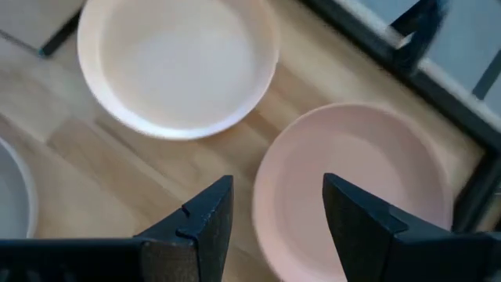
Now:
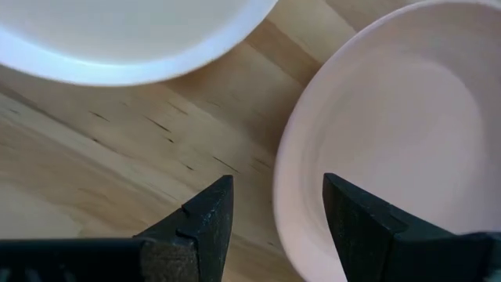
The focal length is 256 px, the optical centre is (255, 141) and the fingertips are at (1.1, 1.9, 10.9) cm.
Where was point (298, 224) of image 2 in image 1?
[274, 239]
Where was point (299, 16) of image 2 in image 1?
[273, 109]
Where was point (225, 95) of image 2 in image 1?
[232, 150]
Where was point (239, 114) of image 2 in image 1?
[238, 162]
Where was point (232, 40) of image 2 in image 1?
[236, 118]
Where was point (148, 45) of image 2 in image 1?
[193, 121]
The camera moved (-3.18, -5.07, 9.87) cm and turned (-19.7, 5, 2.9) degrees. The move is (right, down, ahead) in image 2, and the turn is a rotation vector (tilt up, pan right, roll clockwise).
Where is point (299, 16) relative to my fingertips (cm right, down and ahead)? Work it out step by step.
Match in image 1: (273, 109)
Lens distortion: small
With the camera's turn undone = (273, 109) rotated by (19.7, -5, -2.9) degrees = (247, 11)
Shift in x = 247 - 299 = -52 px
Pixels from centre = 247 - 255 = -8 px
Depth = (focal length * move right - pixels from centre * move ahead) / shift = (256 * (-3.18) - (-8) * 9.87) / (-52) = (-814.08 - (-78.96)) / (-52) = -735.12 / (-52) = 14.1 cm
Right of the camera = (x - centre x) * depth / focal length = (299 - 255) * 14.1 / 256 = 2.4 cm
Down from the camera = (y - centre y) * depth / focal length = (16 - 141) * 14.1 / 256 = -6.9 cm
Offset = (right, down, depth) - fingertips = (2.4, -6.9, 14.1) - (1.1, 1.9, 10.9) = (1.3, -8.8, 3.2) cm
Is that point where the fingertips would close? no
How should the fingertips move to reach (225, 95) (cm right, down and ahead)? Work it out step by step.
Match in image 1: (232, 150)
Lens distortion: small
With the camera's turn undone = (232, 150) rotated by (19.7, -5, -2.9) degrees = (206, 61)
Shift in y = 61 - 95 = -34 px
Pixels from centre = 61 - 141 = -80 px
Depth = (focal length * move down - pixels from centre * move ahead) / shift = (256 * (-5.07) - (-80) * 9.87) / (-34) = (-1297.92 - (-789.6)) / (-34) = -508.32 / (-34) = 15.0 cm
Right of the camera = (x - centre x) * depth / focal length = (225 - 255) * 15.0 / 256 = -1.8 cm
Down from the camera = (y - centre y) * depth / focal length = (95 - 141) * 15.0 / 256 = -2.7 cm
Offset = (right, down, depth) - fingertips = (-1.8, -2.7, 15.0) - (1.1, 1.9, 10.9) = (-2.9, -4.6, 4.1) cm
Is that point where the fingertips would close? no
